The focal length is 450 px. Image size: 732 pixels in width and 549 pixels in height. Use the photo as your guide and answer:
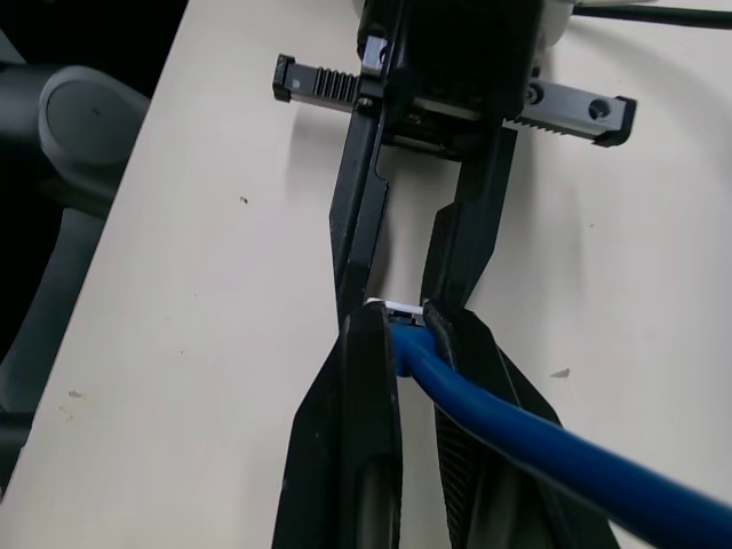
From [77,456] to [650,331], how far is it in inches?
7.84

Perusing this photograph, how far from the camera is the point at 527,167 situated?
17.1 centimetres

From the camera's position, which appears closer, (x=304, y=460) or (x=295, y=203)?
(x=304, y=460)

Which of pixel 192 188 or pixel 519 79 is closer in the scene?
pixel 519 79

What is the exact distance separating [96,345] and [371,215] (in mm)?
104

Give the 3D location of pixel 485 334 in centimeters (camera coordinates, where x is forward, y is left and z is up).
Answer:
(7.7, -2.1, -1.0)

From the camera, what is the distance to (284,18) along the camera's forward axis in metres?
0.18

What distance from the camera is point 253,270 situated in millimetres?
158

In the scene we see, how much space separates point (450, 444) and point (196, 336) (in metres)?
0.11

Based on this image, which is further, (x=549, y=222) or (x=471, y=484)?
(x=549, y=222)

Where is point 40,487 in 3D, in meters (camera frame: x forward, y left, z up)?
(0.142, 0.102, -0.068)

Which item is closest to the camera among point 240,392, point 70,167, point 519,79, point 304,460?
point 304,460

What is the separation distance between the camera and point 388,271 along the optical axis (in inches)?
6.29

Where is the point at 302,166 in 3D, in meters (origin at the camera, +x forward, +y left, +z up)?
(0.168, 0.021, 0.040)

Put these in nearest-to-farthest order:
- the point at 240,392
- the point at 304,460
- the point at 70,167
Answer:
the point at 304,460, the point at 240,392, the point at 70,167

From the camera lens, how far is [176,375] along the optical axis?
0.491 ft

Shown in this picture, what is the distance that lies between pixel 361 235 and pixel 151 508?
0.11 meters

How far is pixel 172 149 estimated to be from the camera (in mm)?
169

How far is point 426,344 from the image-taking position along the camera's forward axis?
8.2cm

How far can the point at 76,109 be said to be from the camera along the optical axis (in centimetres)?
26.8

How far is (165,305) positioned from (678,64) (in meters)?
0.22

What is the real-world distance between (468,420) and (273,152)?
0.443 ft

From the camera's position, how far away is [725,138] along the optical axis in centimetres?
17.6
